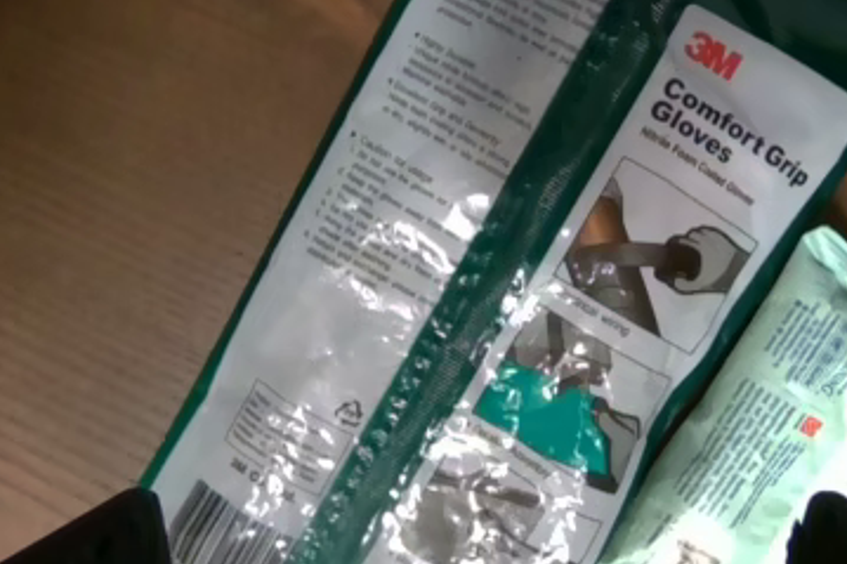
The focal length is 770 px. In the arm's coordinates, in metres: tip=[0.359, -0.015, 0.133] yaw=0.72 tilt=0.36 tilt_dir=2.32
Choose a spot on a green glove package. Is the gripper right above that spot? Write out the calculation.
Green glove package: pixel (642, 57)
Where the gripper would land: (474, 336)
Error right in the picture ~ 0.045 m
Error up in the picture ~ 0.079 m
Picture right, in the arm's axes = (cos(yaw), sin(yaw)) = (cos(0.72), sin(0.72)) = (0.752, 0.659)
Picture up, in the arm's axes = (-sin(yaw), cos(yaw)) = (-0.659, 0.752)
Move = error right * picture right + error up * picture up = 0.045 * (0.752, 0.659) + 0.079 * (-0.659, 0.752) = (-0.018, 0.089) m
New position = tip + move = (0.359, -0.015) + (-0.018, 0.089) = (0.341, 0.074) m
Length of the move = sqrt((-0.018)**2 + 0.089**2) = 0.091 m
Lined up (within 0.02 m)? 0.091 >= 0.02, so no
